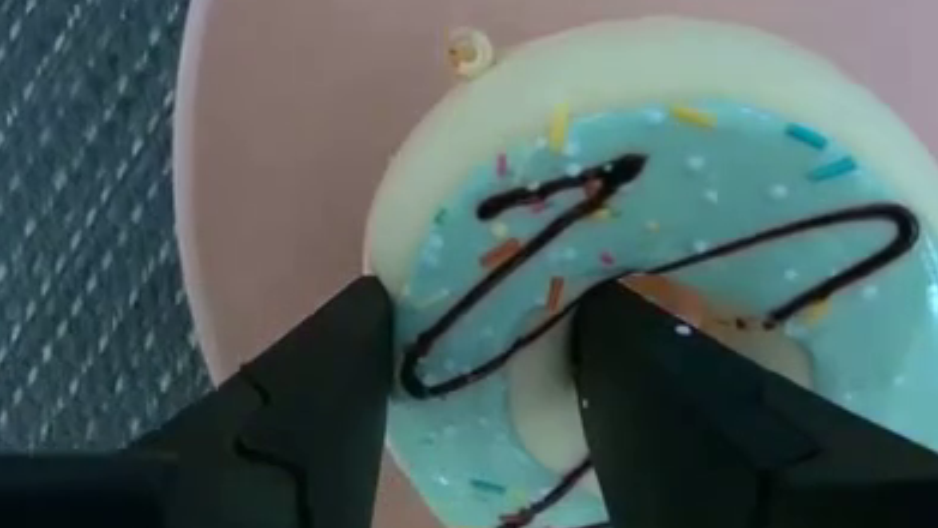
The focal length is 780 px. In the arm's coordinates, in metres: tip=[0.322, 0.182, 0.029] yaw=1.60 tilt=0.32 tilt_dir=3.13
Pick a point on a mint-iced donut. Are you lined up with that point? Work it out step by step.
Mint-iced donut: at (663, 147)
Going straight down, the gripper lands at: (487, 313)
Error right in the image: about 0.018 m
Error up in the image: about 0.023 m
Image right, in the arm's axes = (cos(yaw), sin(yaw)) = (cos(1.60), sin(1.60)) = (-0.029, 1.000)
Image up, in the arm's axes = (-sin(yaw), cos(yaw)) = (-1.000, -0.029)
Move = error right * image right + error up * image up = 0.018 * (-0.029, 1.000) + 0.023 * (-1.000, -0.029) = (-0.024, 0.017) m
New position = tip + move = (0.322, 0.182) + (-0.024, 0.017) = (0.298, 0.199) m
Length of the move = sqrt((-0.024)^2 + 0.017^2) = 0.029 m
Lined up (within 0.02 m)? 0.029 >= 0.02, so no
